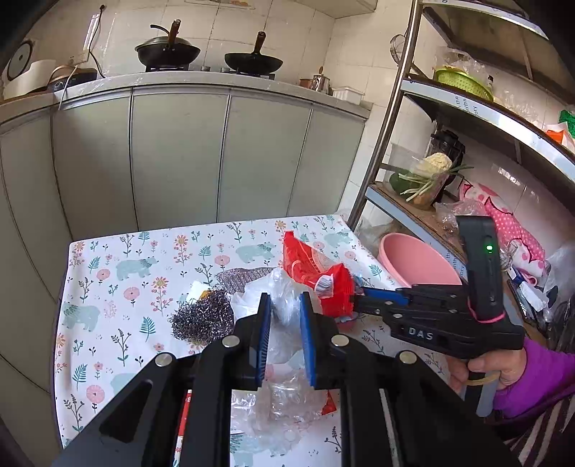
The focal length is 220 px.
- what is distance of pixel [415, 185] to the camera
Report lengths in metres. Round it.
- 0.57 metres
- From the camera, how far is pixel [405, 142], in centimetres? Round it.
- 89 centimetres
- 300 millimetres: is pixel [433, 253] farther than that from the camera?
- yes
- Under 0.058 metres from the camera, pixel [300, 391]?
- no
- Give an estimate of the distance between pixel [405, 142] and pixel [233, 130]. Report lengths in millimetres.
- 807 millimetres
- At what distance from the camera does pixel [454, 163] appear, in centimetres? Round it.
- 53 centimetres
